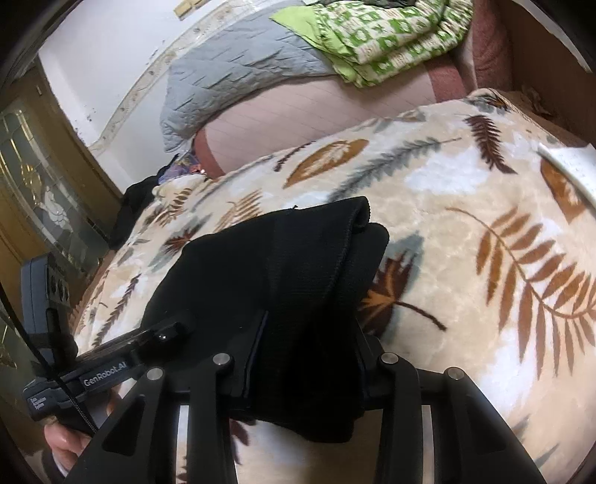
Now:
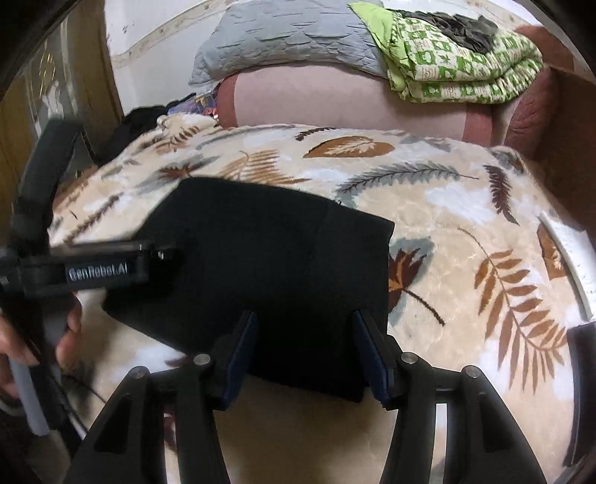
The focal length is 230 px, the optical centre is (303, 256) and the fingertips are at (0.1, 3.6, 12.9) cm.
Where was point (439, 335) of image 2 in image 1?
[441, 343]
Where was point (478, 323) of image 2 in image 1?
[487, 316]
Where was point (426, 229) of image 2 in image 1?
[413, 224]
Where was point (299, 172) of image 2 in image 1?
[280, 206]
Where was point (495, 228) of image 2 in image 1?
[491, 188]
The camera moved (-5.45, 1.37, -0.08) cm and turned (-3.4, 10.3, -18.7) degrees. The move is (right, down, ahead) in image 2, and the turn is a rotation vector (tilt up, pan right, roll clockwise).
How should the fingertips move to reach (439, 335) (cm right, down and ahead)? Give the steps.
In image 1: (441, 343)
Lens distortion: too large to triangulate
Depth: about 14.0 cm
Right of the camera: about 10.0 cm
Down from the camera: about 5.8 cm
Offset = (right, down, depth) - fingertips = (10.0, 5.8, 14.0) - (0.1, 3.6, 12.9) = (9.9, 2.2, 1.1) cm
Would closing now pinch that exact spot? no
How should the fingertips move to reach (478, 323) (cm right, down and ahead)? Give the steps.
In image 1: (487, 316)
Lens distortion: too large to triangulate
Depth: about 13.8 cm
Right of the camera: about 13.8 cm
Down from the camera: about 5.3 cm
Offset = (right, down, depth) - fingertips = (13.8, 5.3, 13.8) - (0.1, 3.6, 12.9) = (13.7, 1.7, 0.9) cm
Would closing now pinch that exact spot? no
